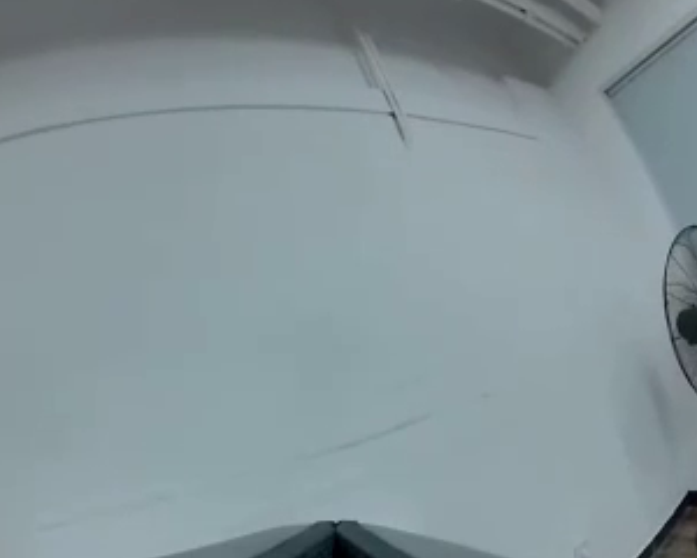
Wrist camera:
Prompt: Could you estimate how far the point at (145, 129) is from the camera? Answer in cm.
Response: 99.3 centimeters

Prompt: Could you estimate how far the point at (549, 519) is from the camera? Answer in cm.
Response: 93.2 centimeters

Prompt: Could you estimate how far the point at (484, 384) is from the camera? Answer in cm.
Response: 104.4 centimeters

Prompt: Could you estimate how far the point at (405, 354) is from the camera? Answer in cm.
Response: 98.6 centimeters

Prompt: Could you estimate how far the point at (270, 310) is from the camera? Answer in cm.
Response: 90.1 centimeters

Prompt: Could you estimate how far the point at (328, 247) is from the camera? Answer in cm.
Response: 104.0 centimeters

